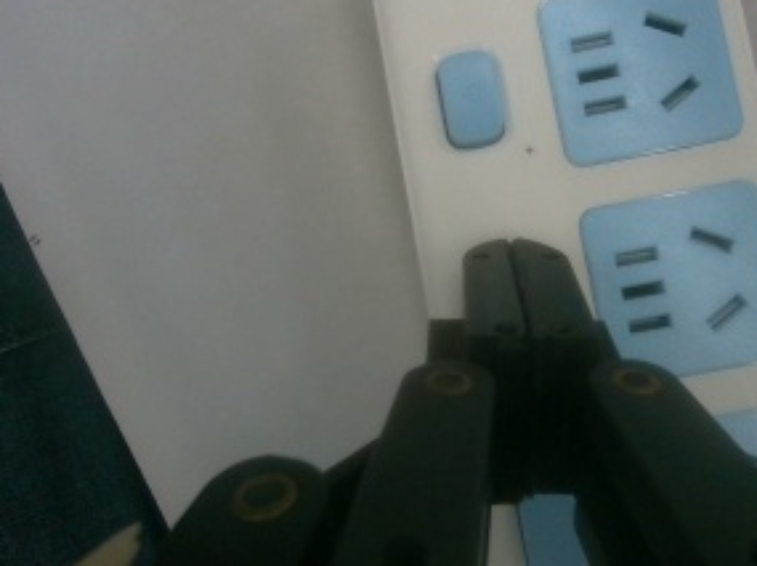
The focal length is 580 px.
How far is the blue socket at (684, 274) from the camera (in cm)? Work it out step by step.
Real span ~ 3.3 cm
Edge pixels: (668, 195), (704, 372)
Span in the image = sqrt((704 - 668)**2 + (372 - 195)**2) = 181 px
Depth = focal length * real span / span in the image = 580 * 3.3 / 181 = 10.6 cm
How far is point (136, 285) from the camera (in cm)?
14.4
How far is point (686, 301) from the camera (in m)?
0.11
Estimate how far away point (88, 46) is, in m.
0.15
